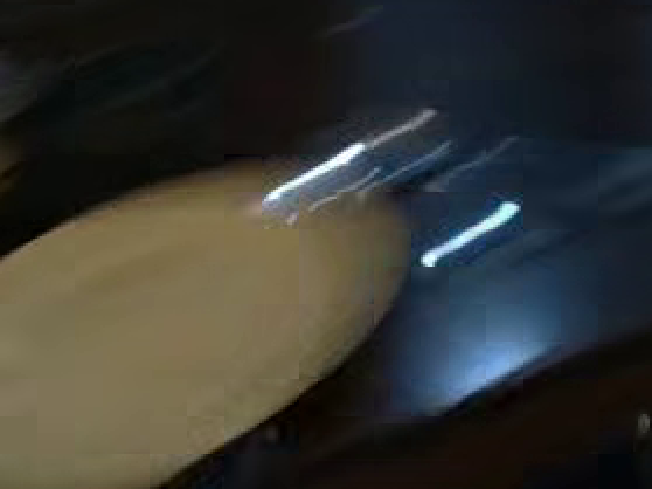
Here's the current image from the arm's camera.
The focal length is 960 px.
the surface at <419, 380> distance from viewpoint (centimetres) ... 34.9
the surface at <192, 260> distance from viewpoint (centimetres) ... 46.7
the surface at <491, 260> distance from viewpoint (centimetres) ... 40.1
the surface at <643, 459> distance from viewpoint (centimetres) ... 10.4
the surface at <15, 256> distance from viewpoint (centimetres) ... 48.3
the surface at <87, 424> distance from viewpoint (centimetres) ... 36.8
